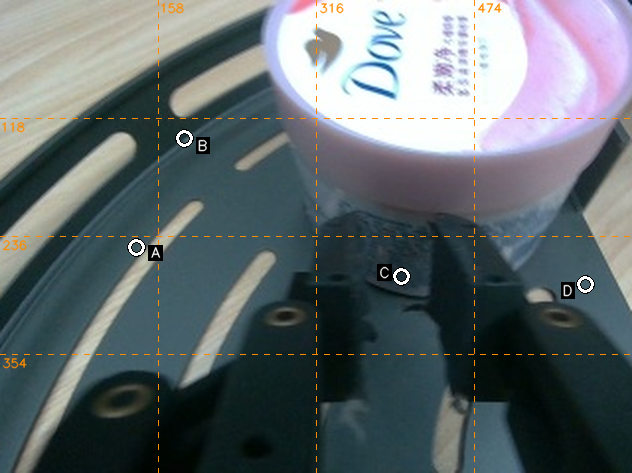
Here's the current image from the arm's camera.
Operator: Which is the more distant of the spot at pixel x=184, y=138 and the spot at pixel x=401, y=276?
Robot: spot at pixel x=184, y=138
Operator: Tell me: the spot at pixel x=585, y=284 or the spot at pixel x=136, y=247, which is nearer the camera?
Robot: spot at pixel x=585, y=284
